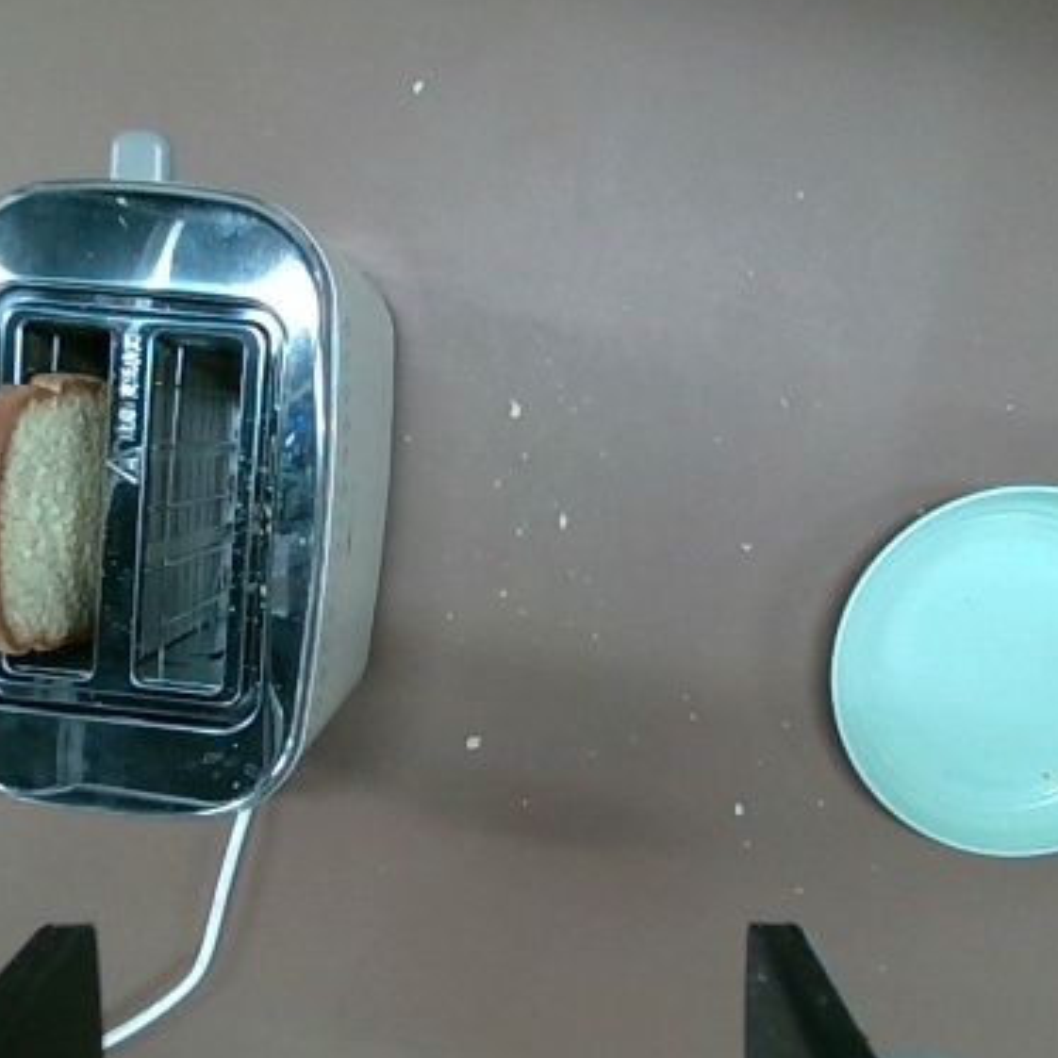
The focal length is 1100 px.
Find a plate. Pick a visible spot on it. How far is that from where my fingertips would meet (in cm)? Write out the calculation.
Where the fingertips would meet: at (426, 947), depth ≈ 16.4 cm
Plate: at (1025, 649), depth ≈ 58.7 cm
Forward = object depth − fingertip depth = 58.7 − 16.4 = 42.3 cm
Right of the fingertips ≈ 29.6 cm
Down from the fingertips ≈ 0.0 cm
Total distance = √(forward² + right² + down²) = √(42.3² + 29.6² + 0.0²) = 51.6 cm
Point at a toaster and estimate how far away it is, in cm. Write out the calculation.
Position in the image: (239, 343)
Opposite edges: (141, 810), (181, 189)
Size in pixels = √((181 − 141)² + (810 − 189)²) = 622 px
Physical size ≈ 24.1 cm
Depth = focal length × physical size / size in pixels = 1100 × 24.1 / 622 = 42.6 cm
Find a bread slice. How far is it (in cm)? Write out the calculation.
Position in the image: (24, 521)
Opposite edges: (28, 383), (28, 649)
Size in pixels = 649 − 383 = 266 px
Physical size ≈ 9.9 cm
Depth = focal length × physical size / size in pixels = 1100 × 9.9 / 266 = 40.9 cm
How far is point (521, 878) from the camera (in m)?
0.621
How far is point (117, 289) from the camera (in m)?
0.413
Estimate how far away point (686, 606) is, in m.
0.601
